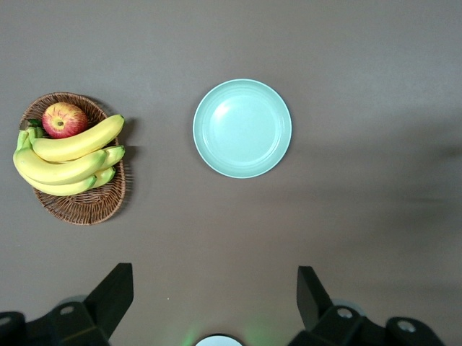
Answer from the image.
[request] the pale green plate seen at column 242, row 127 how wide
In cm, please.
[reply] 20.0
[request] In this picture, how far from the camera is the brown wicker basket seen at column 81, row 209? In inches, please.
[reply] 24.4
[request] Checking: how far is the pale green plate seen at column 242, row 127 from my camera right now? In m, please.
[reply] 0.579
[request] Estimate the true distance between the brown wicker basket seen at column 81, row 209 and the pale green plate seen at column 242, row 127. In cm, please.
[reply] 39.9
